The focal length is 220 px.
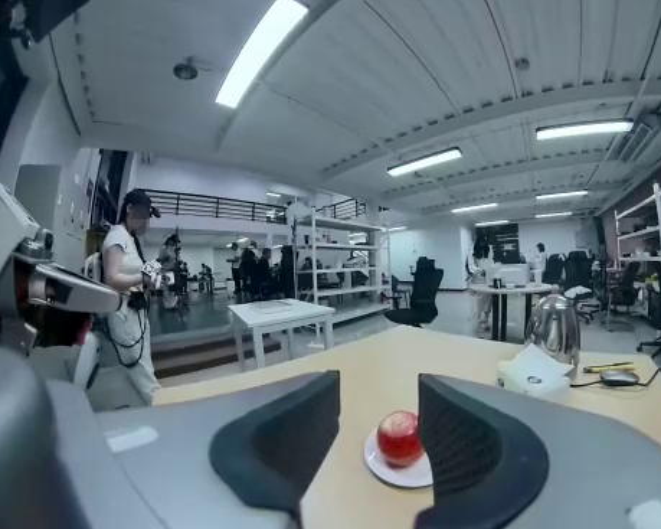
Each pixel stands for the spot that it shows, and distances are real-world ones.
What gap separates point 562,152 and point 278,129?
14.198ft

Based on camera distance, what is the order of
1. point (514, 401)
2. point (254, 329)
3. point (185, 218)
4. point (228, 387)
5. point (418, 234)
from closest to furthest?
point (514, 401)
point (228, 387)
point (254, 329)
point (418, 234)
point (185, 218)

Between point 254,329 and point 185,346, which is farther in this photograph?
point 185,346

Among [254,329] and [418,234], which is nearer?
[254,329]

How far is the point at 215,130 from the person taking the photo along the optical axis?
255.4 centimetres

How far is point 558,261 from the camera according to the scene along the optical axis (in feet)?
8.40

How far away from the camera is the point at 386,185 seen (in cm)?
448.4

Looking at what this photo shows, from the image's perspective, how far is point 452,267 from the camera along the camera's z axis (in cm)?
445.7

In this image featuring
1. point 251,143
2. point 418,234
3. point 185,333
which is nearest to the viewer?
point 185,333

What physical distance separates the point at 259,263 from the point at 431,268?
3.39 meters

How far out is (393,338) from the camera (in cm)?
82.9

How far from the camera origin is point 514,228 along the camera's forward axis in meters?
3.68

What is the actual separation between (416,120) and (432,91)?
0.53m

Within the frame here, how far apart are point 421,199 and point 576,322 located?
4.96m

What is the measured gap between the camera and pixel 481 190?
13.105 ft

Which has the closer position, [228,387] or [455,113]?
[228,387]

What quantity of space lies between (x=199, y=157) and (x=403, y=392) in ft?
12.23

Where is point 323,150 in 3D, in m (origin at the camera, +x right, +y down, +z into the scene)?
(-0.162, -1.743, 3.187)

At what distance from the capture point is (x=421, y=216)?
5020 millimetres

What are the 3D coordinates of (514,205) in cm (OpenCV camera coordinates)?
(403.4, -139.0, 366.5)

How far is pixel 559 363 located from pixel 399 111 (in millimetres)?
2755

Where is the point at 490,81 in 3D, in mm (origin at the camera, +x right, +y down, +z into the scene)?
(1425, -1829, 1366)

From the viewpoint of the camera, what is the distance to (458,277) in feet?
14.31
